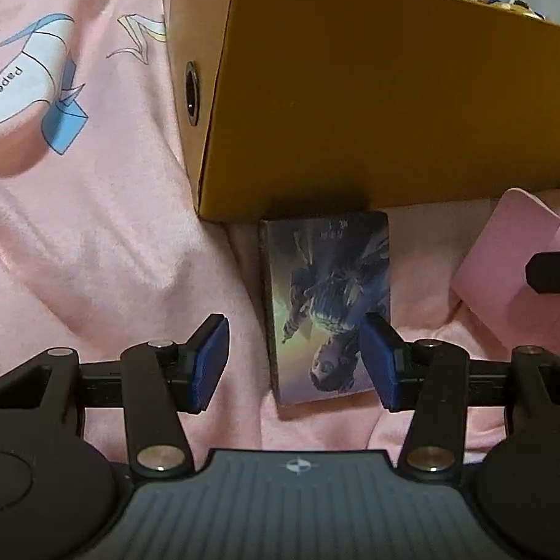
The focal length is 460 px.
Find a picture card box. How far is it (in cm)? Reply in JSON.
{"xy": [329, 303], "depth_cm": 20.1}
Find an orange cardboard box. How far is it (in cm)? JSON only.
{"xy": [418, 99], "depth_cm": 16.9}
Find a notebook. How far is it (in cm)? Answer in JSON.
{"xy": [504, 271], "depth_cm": 20.3}
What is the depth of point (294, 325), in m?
0.197
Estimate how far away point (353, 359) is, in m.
0.202
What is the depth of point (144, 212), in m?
0.194
